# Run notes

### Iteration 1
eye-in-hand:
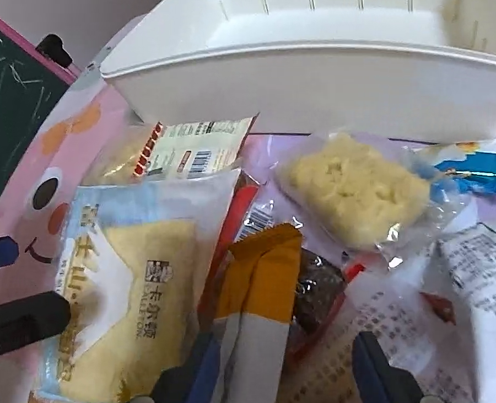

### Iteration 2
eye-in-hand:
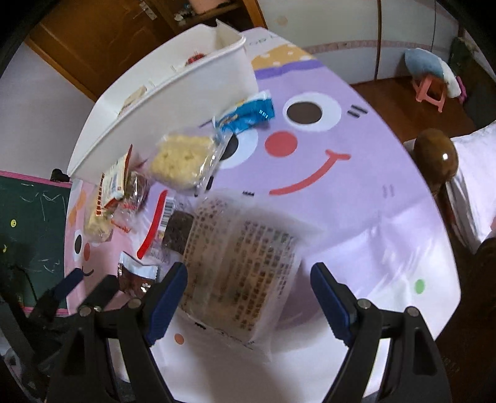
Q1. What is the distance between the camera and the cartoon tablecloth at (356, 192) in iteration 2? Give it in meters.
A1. Approximately 0.143 m

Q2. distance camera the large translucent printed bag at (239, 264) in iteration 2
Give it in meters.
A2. Approximately 0.112 m

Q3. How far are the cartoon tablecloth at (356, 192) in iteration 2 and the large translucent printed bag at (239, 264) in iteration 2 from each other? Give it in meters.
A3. Approximately 0.114 m

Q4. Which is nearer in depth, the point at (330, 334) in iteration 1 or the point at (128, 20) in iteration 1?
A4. The point at (330, 334) in iteration 1

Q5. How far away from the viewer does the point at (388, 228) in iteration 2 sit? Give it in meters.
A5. Approximately 0.126 m

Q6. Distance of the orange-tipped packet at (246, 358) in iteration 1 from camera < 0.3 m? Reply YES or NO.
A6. YES

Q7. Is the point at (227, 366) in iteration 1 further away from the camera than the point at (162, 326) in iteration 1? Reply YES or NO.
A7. NO

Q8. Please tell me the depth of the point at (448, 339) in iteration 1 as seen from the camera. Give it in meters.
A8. Approximately 0.119 m

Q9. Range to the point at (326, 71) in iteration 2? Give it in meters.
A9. Approximately 0.193 m

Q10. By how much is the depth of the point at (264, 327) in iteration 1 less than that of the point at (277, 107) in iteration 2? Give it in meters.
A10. 0.065 m

